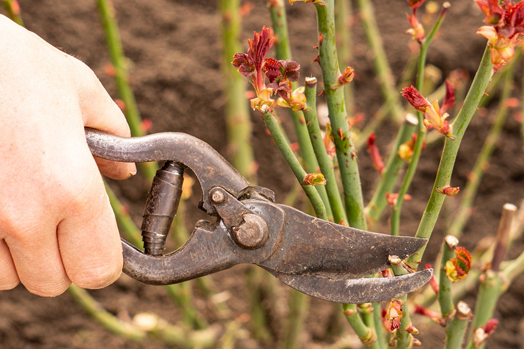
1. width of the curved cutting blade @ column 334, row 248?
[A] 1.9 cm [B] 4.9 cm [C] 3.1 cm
[A]
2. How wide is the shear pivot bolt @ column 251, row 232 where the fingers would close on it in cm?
1.2 cm
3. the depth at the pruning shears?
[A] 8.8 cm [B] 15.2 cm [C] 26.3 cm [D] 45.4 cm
[C]
